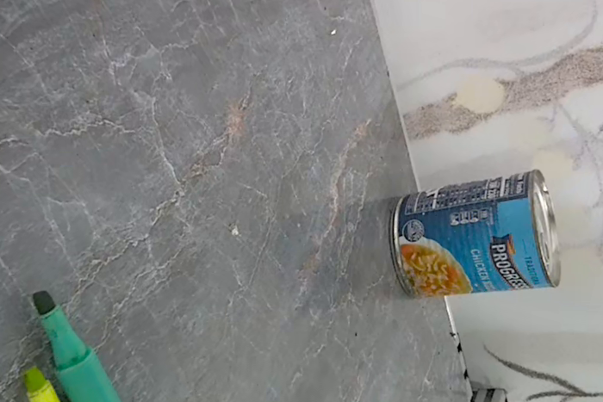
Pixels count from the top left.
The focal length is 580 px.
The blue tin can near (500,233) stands 4 inches high.
